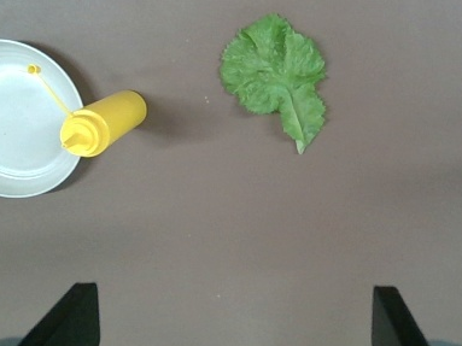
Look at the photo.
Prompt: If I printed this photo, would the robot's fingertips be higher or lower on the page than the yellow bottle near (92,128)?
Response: Lower

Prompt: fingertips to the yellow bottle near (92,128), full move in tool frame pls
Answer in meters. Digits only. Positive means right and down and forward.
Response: [-0.156, -0.026, 0.284]

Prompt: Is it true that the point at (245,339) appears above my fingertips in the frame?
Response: No

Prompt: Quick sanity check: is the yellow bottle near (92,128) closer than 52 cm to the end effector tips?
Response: Yes

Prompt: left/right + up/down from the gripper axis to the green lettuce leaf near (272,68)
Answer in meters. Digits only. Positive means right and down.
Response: [0.016, -0.084]

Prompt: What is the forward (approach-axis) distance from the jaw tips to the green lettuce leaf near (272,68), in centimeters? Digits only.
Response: 40.7

